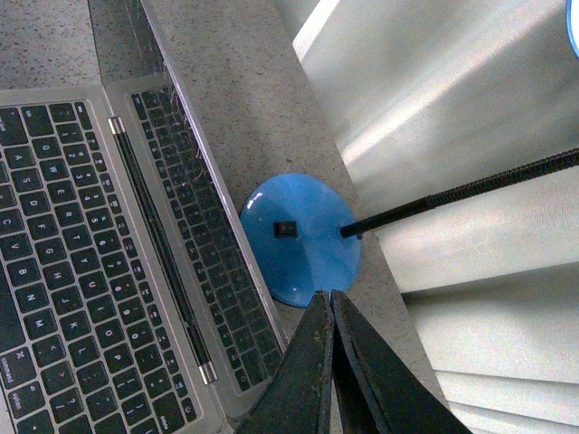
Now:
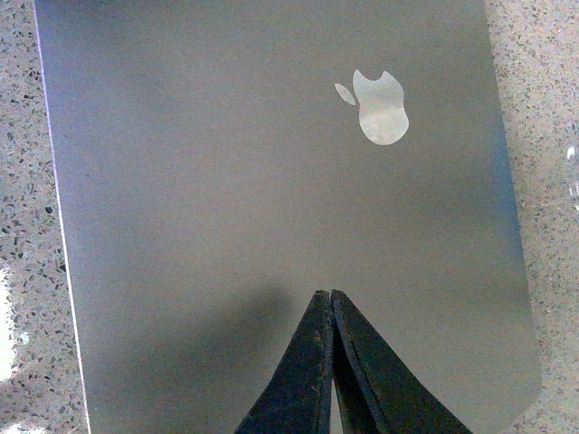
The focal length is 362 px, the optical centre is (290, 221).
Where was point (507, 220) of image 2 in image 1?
[176, 307]
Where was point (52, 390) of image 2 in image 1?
out of view
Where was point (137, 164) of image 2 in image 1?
out of view
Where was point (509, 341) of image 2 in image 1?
[192, 393]
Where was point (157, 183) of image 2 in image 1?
out of view
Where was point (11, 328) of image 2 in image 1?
out of view
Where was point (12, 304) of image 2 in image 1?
out of view
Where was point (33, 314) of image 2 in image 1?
out of view
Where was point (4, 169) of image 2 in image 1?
out of view
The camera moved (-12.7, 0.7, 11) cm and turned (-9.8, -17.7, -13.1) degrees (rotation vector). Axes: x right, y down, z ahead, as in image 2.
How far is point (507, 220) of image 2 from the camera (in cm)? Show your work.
Same point in image 1: (176, 307)
Lens distortion: small
With the camera's turn undone = (176, 307) rotated by (9.8, 17.7, 13.1) degrees = (283, 227)
Shift in x = 283 - 507 = -224 px
Pixels from centre = 283 - 290 = -7 px
Depth = (focal length · move right - pixels from centre · move ahead) / shift = (362 · (-12.7) - (-7) · 11) / (-224) = (-4597.4 - (-77)) / (-224) = -4520.4 / (-224) = 20.2 cm
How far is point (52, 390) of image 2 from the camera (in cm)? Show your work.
Same point in image 1: out of view, so can't triangulate
Depth ≈ 13.3 cm
